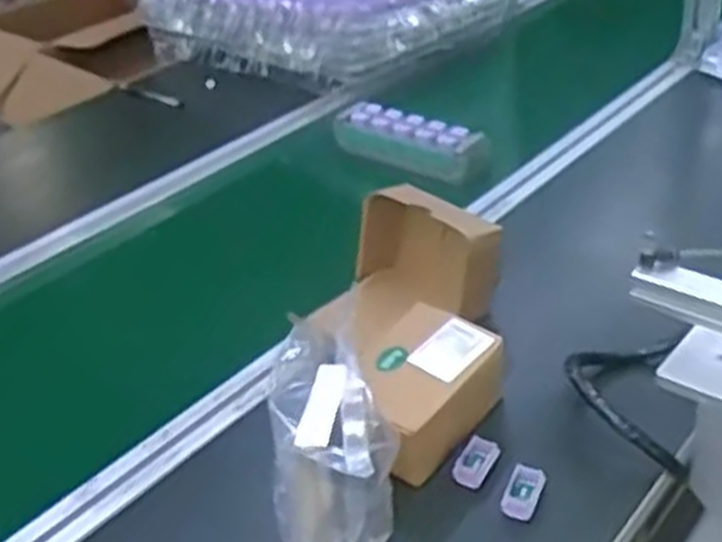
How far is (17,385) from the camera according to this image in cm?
106.7

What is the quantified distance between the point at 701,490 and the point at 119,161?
3.177 feet

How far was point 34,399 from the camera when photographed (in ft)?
3.606

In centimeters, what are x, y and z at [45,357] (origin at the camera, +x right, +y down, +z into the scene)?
(-35.5, 9.7, 107.1)

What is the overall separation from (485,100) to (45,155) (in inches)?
27.18

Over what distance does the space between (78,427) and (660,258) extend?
31.23 inches

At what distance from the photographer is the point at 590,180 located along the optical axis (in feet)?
4.264

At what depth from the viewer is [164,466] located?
2.331ft

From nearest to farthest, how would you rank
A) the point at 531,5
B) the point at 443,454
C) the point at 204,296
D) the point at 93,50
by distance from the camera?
the point at 443,454, the point at 204,296, the point at 531,5, the point at 93,50

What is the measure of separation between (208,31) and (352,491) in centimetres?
97.3

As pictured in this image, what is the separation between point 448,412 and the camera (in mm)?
661

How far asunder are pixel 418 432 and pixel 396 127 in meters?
0.530

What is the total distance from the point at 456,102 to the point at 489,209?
20.62 inches

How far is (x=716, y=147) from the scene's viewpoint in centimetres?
123.3

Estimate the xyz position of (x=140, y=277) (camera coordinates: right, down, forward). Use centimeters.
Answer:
(-26.1, 0.7, 111.5)

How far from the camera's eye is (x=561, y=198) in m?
1.303

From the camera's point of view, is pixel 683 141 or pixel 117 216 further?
pixel 683 141

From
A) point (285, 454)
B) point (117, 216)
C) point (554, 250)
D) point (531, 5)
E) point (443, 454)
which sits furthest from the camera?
point (531, 5)

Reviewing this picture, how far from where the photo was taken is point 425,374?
683mm

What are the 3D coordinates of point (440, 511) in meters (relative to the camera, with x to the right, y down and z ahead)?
(0.056, 0.168, 0.653)

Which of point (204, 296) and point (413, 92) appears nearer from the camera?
point (204, 296)

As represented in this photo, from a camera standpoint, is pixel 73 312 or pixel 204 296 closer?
pixel 73 312

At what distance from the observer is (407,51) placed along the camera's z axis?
1.268 m
